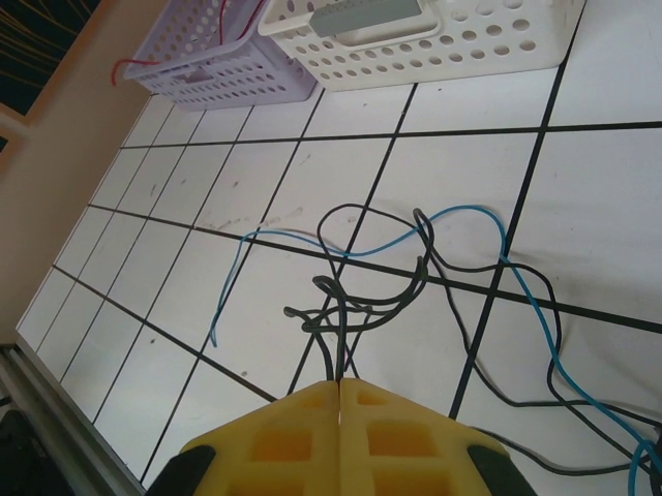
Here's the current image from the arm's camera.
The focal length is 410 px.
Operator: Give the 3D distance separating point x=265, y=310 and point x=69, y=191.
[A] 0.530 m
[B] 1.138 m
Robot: [A]
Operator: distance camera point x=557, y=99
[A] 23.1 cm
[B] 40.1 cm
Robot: [A]
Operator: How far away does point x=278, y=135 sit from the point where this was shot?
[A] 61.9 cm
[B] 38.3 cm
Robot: [B]
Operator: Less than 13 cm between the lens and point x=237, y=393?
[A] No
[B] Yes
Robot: [A]
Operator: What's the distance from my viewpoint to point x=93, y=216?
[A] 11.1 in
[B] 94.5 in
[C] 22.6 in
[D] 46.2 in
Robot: [C]
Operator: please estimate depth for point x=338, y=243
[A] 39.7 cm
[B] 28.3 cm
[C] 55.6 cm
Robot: [B]
